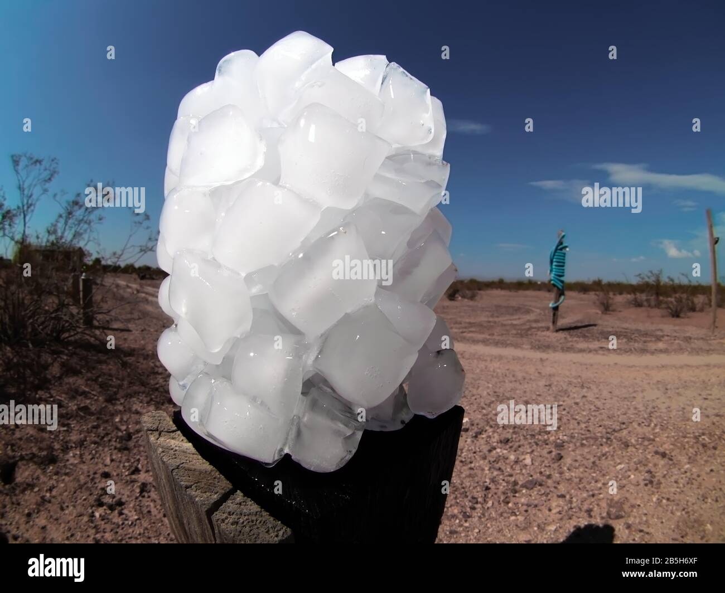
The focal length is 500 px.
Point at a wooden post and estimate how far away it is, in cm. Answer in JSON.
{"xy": [357, 489], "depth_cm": 15.8}
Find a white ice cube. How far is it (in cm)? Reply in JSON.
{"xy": [329, 157], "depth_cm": 15.7}
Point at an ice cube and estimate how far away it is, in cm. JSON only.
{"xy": [323, 282], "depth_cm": 15.6}
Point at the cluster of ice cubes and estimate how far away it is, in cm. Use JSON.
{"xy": [305, 252], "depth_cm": 16.1}
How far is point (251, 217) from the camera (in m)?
0.156
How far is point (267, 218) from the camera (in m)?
0.155
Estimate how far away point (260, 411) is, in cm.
16.0
